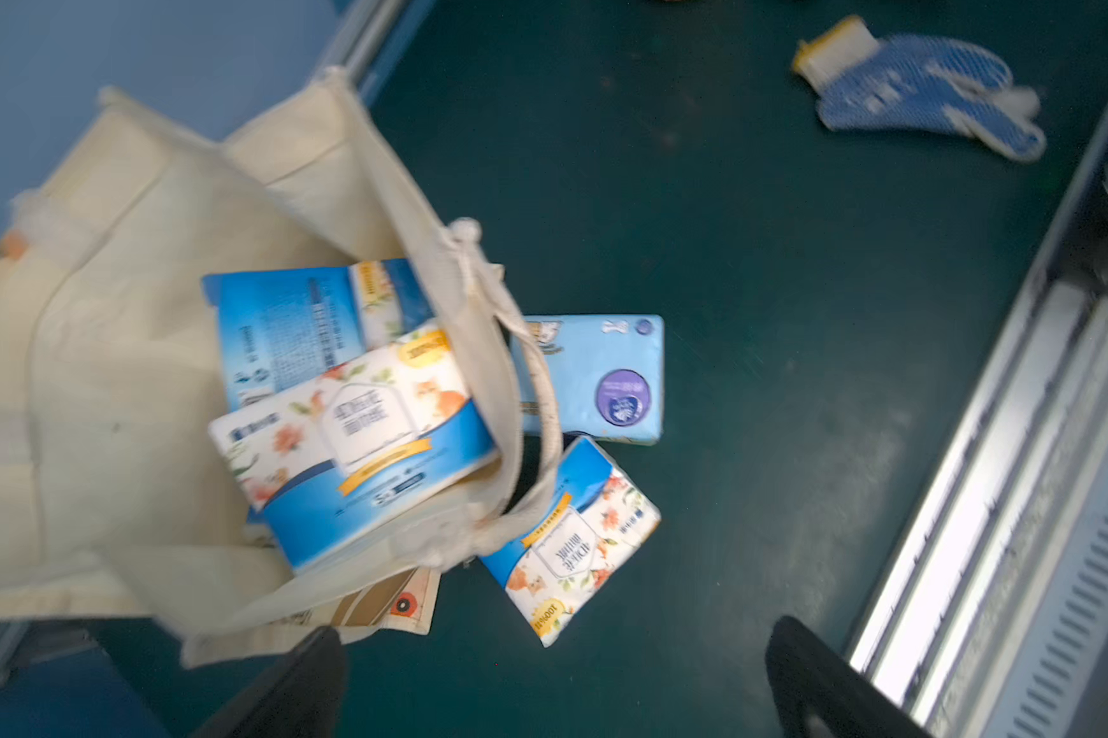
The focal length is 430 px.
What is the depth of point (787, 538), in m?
0.361
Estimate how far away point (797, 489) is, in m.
0.367
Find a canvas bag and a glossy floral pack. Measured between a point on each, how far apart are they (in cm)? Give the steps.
Canvas bag: at (98, 505), depth ≈ 23.3 cm
Glossy floral pack: at (353, 444), depth ≈ 23.3 cm
Gap in the image plane ≈ 14.3 cm
Depth gap = 23.3 − 23.3 = 0.0 cm
Total distance = √(gap in the image plane² + depth gap²) = √(14.3² + 0.0²) = 14.3 cm
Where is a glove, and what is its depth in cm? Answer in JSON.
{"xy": [910, 81], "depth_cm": 40.7}
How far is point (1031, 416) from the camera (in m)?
0.343
